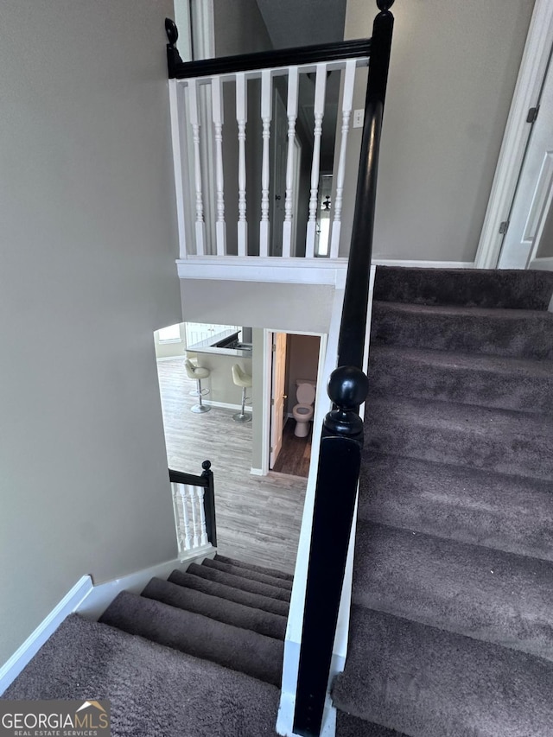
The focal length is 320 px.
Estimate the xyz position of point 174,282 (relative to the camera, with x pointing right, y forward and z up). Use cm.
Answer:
(-58, 182, 50)

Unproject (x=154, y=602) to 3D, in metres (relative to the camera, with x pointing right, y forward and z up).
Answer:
(-0.58, 1.50, -1.11)

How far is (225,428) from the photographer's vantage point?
207 inches

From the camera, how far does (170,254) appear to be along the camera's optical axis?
68.4 inches

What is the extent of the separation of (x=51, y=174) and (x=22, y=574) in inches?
52.3

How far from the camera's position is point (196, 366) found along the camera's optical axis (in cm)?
558

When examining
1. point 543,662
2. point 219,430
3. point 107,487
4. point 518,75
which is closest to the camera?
point 543,662

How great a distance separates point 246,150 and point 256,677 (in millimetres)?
3455

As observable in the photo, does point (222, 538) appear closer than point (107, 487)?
No

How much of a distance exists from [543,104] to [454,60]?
71cm

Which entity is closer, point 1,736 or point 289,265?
point 1,736

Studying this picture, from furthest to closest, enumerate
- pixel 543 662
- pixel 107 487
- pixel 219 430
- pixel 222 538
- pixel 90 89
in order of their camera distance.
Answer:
pixel 219 430 → pixel 222 538 → pixel 107 487 → pixel 90 89 → pixel 543 662

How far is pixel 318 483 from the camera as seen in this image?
1.77 feet

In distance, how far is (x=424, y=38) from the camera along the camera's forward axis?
7.27 feet

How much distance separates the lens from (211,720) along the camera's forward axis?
885 millimetres

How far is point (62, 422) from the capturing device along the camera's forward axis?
1141 mm

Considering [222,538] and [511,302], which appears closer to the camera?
[511,302]

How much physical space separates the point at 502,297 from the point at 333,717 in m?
1.94

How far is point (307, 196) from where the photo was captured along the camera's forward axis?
614 cm

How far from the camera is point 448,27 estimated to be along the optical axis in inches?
85.0

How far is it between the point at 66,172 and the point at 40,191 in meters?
0.14

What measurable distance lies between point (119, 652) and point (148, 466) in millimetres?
758

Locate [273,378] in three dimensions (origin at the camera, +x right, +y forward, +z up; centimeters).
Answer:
(-4, 397, -13)
